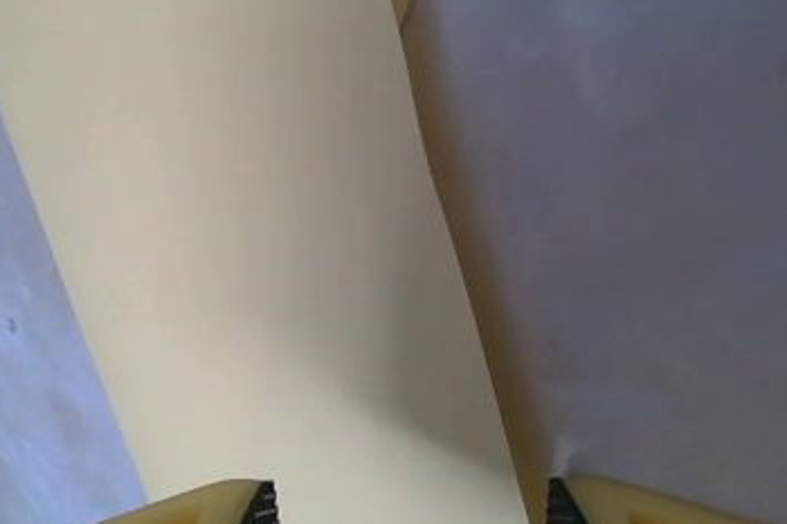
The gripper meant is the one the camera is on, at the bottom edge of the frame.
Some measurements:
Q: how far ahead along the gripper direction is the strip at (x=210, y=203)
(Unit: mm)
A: 37 mm
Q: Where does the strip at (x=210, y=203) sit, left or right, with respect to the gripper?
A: left
